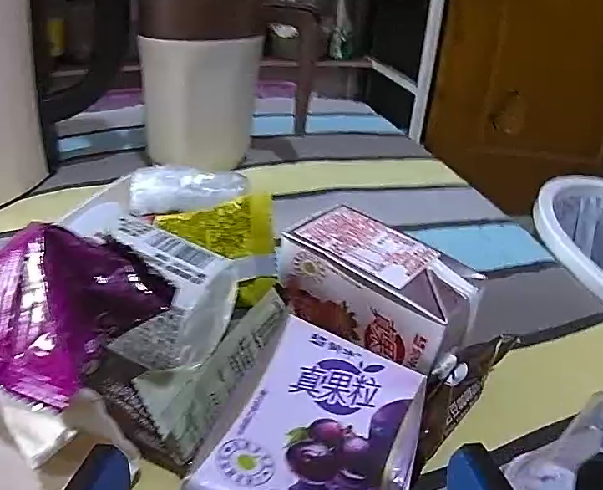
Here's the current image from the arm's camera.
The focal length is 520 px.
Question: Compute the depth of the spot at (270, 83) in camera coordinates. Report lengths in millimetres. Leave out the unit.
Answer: 1247

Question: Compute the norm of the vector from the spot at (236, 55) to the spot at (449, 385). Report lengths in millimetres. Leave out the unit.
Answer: 238

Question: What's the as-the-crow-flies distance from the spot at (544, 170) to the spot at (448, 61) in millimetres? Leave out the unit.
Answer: 500

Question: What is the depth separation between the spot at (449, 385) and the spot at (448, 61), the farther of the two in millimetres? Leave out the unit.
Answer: 1024

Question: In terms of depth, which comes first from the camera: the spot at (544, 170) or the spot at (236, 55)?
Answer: spot at (236, 55)

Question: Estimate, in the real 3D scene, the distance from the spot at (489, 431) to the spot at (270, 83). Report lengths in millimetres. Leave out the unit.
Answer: 1177

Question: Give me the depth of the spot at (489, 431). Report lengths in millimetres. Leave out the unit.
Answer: 182

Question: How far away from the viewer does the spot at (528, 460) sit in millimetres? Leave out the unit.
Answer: 161

